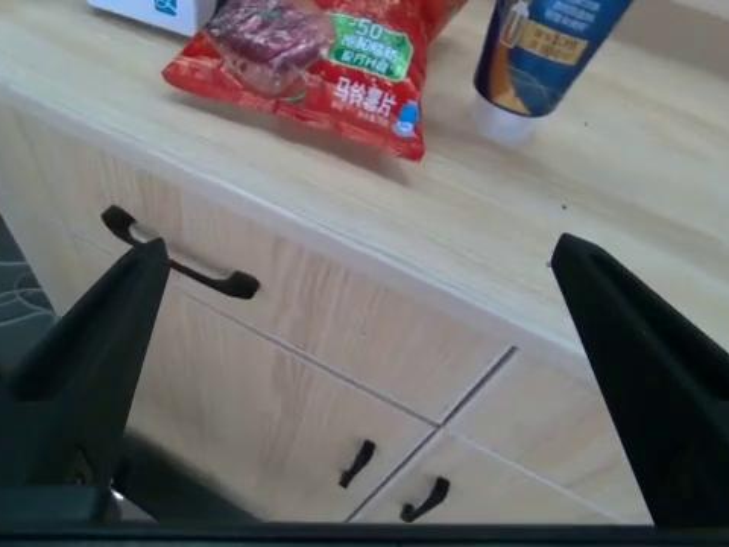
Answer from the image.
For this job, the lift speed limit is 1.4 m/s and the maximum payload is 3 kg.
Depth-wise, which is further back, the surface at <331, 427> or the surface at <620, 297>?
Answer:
surface at <331, 427>
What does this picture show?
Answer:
A gripper's two dark fingers are in front of a light wooden cabinet with black handles and a few items on top.
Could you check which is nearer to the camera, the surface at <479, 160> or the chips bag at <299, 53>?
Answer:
chips bag at <299, 53>
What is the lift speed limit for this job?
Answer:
The lift speed limit is 1.4 m/s.
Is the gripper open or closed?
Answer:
It is open.
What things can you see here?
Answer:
Red snack bag, blue tube, part of a white box, wooden cabinet, black handles, gripper fingers.
